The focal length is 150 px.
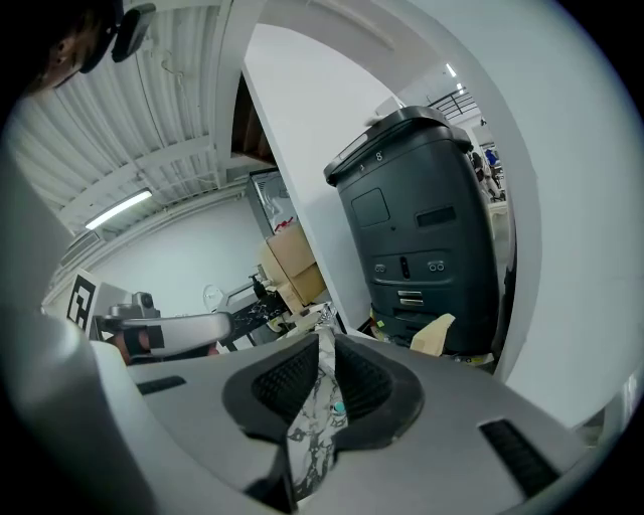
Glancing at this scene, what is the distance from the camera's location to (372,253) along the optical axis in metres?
0.632

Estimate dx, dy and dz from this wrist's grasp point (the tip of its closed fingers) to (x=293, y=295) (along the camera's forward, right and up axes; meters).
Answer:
(0.376, -0.091, -0.068)

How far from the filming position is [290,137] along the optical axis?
748mm

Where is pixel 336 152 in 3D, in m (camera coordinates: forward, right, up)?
(0.916, 0.091, 0.729)

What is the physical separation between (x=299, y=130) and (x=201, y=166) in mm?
2281

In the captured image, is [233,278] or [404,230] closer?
[404,230]

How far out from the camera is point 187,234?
96.11 inches

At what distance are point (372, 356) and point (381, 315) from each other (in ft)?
2.465

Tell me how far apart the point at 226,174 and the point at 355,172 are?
2.841 m

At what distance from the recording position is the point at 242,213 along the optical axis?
119.35 inches

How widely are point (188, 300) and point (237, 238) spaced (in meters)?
1.621

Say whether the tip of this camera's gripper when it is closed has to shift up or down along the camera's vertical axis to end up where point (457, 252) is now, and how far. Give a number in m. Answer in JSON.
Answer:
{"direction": "up", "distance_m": 0.069}

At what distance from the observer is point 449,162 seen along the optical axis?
31.2cm

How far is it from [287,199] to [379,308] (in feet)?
4.837

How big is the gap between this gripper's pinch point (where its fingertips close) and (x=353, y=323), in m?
0.919

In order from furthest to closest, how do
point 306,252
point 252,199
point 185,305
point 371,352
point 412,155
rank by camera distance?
point 185,305
point 252,199
point 306,252
point 412,155
point 371,352

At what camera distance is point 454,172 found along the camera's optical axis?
1.030 feet

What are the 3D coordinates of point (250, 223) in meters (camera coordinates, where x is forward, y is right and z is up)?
(3.098, -1.611, 0.760)

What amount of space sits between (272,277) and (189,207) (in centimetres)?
278.1

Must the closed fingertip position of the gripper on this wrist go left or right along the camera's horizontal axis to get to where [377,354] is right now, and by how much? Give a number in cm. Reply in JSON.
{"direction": "right", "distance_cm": 3.8}

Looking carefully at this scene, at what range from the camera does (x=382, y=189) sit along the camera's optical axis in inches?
18.78

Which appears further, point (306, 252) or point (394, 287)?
point (306, 252)

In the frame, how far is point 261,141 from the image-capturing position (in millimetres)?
1755

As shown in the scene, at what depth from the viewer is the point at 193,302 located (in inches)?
94.65

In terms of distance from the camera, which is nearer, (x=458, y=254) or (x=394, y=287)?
(x=458, y=254)

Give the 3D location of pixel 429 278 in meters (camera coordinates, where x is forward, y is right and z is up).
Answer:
(0.462, 0.367, -0.069)

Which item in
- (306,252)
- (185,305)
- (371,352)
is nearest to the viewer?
(371,352)
